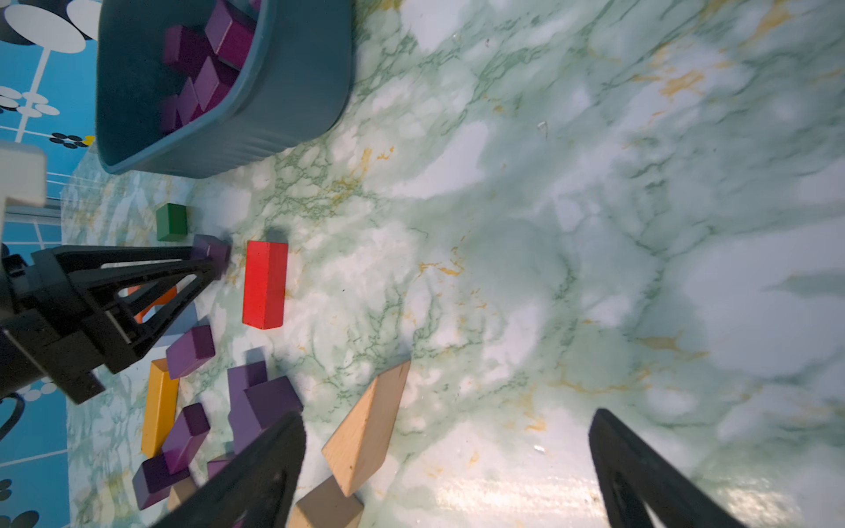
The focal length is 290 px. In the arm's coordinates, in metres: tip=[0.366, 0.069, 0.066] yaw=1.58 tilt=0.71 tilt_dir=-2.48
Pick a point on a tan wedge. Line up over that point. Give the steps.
Tan wedge: pixel (365, 426)
Where the gripper would land: (494, 377)
Offset right in the picture ≈ -0.058 m
Offset up in the picture ≈ -0.023 m
Picture right, in the arm's axes = (cos(yaw), sin(yaw)) = (cos(1.58), sin(1.58)) = (-0.009, 1.000)
Picture up, in the arm's axes = (-sin(yaw), cos(yaw)) = (-1.000, -0.009)
Move = offset right · picture right + offset up · picture up = -0.058 · (-0.009, 1.000) + (-0.023) · (-1.000, -0.009) = (0.024, -0.058) m
New position = tip + move = (0.366, 0.069) + (0.024, -0.058) = (0.390, 0.011) m
Length of the move = √(0.024² + (-0.058)²) = 0.063 m
Lined up to begin with (within 0.02 m)? 0.063 ≥ 0.02, so no
